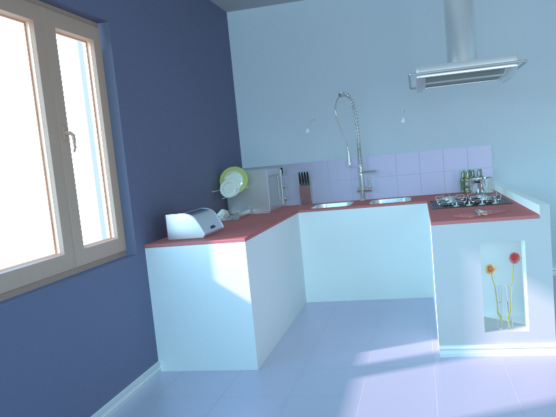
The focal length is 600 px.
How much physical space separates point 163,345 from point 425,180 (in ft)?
8.96

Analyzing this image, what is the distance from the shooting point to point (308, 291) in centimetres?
486

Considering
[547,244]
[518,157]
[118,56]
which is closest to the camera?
[547,244]

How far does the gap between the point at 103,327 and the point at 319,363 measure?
1210mm

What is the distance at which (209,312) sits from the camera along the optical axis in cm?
341

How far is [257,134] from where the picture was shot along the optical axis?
5.45 meters

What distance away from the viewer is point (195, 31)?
4.57 metres

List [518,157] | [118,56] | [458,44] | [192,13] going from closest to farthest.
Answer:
[118,56] → [458,44] → [192,13] → [518,157]

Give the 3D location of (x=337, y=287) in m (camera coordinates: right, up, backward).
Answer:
(0.48, -0.63, -4.81)

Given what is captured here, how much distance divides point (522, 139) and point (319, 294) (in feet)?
6.86

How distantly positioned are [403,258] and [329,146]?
4.10 feet

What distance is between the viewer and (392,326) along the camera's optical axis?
398 cm

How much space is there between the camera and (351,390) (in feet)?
9.67

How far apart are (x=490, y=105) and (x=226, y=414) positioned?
3.46 m

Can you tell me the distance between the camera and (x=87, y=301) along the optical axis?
284 centimetres

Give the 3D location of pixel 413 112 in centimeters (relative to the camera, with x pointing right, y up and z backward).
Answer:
(114, 81, -513)

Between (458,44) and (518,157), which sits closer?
(458,44)

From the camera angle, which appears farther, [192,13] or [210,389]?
[192,13]

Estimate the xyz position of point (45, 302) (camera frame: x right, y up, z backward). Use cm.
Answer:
(-97, -40, -252)

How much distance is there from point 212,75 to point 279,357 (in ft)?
7.94

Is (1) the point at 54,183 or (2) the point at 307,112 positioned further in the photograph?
(2) the point at 307,112

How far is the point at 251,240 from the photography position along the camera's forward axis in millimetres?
3455

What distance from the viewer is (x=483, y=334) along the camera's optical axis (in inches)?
128
